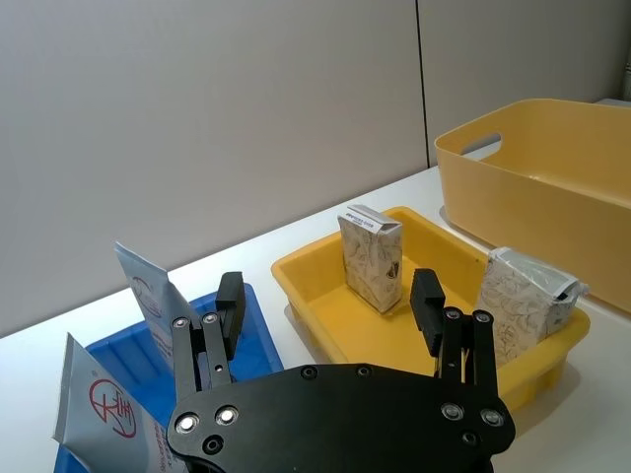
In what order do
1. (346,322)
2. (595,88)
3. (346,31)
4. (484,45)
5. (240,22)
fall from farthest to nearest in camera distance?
(595,88)
(484,45)
(346,31)
(240,22)
(346,322)

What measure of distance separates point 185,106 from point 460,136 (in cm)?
34.4

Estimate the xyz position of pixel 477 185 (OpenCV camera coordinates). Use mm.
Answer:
(176, -56, 418)

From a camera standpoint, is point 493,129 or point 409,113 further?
point 409,113

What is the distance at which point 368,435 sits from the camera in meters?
0.104

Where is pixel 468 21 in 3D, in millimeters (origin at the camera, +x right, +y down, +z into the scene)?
(242, -340, 603)

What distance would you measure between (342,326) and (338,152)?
308 millimetres

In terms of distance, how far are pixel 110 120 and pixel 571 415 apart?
0.540 metres

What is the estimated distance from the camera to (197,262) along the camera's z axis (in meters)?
0.573

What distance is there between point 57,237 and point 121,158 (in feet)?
0.415

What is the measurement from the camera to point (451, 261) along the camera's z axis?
1.285 feet

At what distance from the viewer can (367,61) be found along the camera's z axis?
1.845ft

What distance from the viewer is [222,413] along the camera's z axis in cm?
11.2

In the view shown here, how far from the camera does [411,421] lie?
107 mm

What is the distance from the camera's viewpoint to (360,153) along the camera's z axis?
635mm

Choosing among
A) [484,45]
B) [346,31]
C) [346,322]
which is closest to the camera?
[346,322]

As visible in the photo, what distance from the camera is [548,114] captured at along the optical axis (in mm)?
497

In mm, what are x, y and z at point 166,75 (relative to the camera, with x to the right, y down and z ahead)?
(-175, -192, 455)

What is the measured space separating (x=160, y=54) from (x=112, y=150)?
0.125 metres

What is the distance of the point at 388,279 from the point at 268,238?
0.265m

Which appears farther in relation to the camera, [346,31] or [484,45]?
[484,45]

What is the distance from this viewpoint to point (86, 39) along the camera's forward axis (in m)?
0.406

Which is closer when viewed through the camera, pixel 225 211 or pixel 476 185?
pixel 476 185
